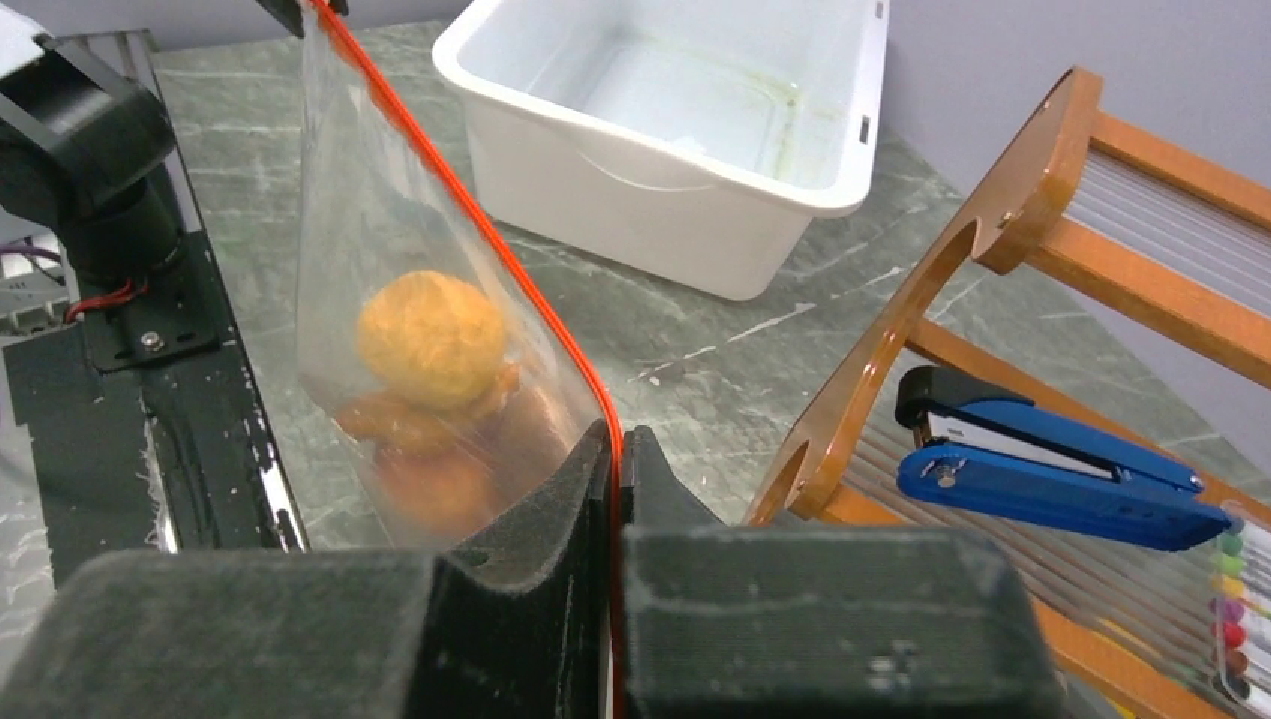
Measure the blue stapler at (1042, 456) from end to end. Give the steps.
True size ≈ 13.6 cm
Edges: (911, 429), (1199, 489)
Size in the image = √((1199 − 911)² + (489 − 429)²) = 294 px
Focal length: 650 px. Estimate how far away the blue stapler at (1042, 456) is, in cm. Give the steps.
Distance from the camera = focal length × true size / size in the image = 650 × 13.6 / 294 = 30.1 cm
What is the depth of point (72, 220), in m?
0.38
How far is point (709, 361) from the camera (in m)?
0.52
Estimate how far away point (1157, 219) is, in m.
0.23
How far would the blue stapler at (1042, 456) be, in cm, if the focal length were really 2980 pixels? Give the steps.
Distance from the camera = focal length × true size / size in the image = 2980 × 13.6 / 294 = 137.9 cm
